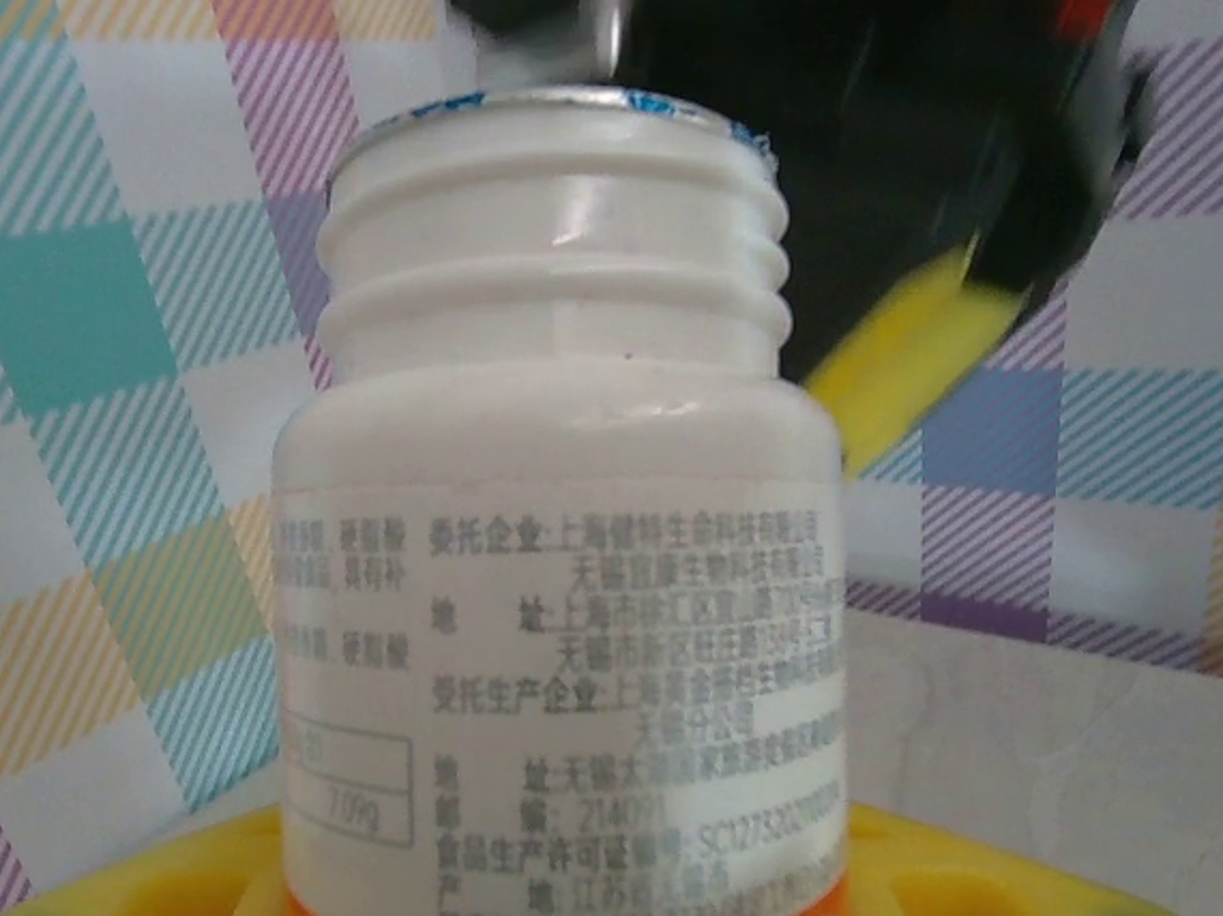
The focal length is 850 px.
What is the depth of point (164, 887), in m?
0.068
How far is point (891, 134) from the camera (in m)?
0.110
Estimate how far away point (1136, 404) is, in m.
0.515
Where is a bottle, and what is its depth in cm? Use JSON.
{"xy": [558, 515], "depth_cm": 4.9}
